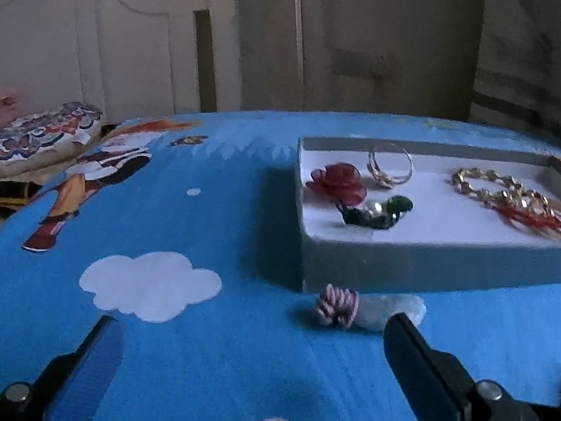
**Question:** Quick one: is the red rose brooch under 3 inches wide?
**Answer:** Yep

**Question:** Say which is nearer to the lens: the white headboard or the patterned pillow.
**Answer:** The patterned pillow

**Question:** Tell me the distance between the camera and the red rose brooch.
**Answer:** 9.9 inches

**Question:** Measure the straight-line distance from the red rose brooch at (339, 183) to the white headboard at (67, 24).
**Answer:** 43.4 inches

